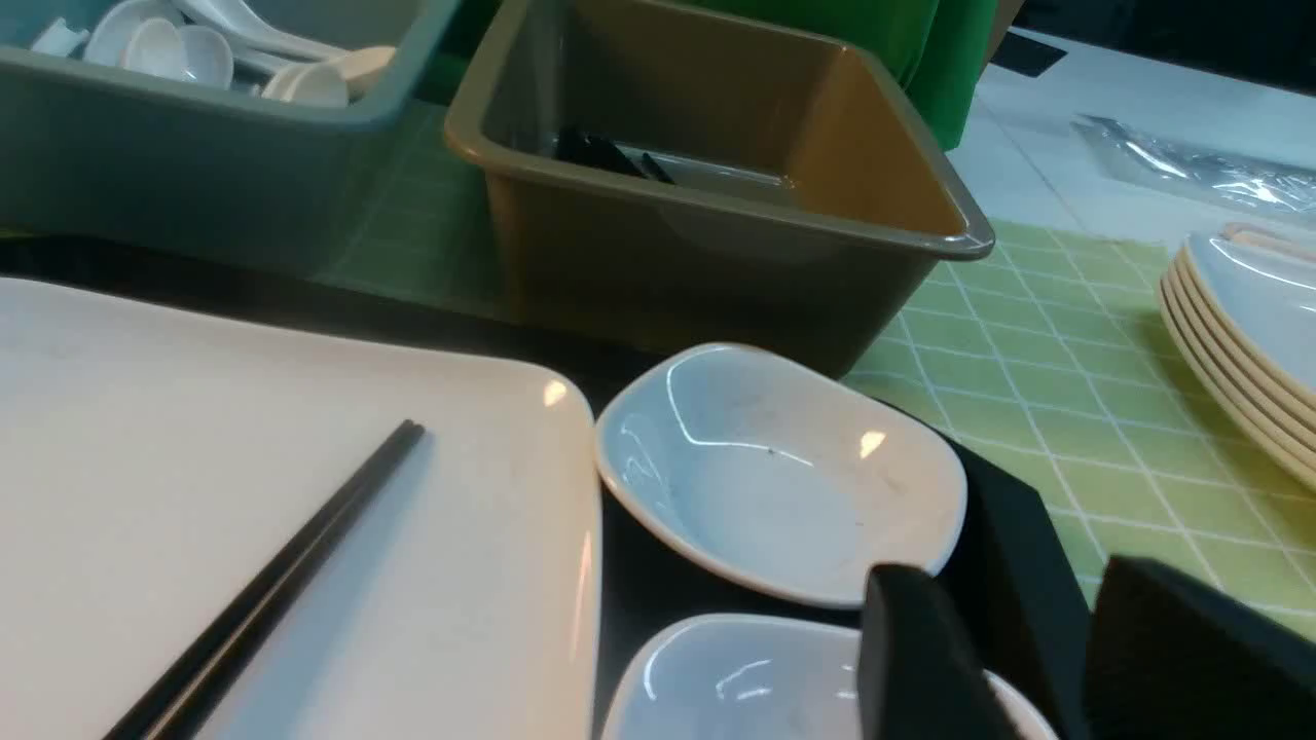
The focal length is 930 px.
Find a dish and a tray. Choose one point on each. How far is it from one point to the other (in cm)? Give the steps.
Dish: pixel (788, 481), depth ~ 36.7 cm
Tray: pixel (1008, 577), depth ~ 30.2 cm
Difference across the image ~ 6.7 cm
Depth difference = 36.7 - 30.2 = 6.5 cm
Total distance = sqrt(difference across the image**2 + depth difference**2) = sqrt(6.7**2 + 6.5**2) = 9.3 cm
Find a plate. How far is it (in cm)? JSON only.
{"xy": [193, 422], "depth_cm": 32.0}
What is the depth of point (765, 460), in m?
0.375
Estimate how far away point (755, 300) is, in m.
0.405
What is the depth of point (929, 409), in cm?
43.9
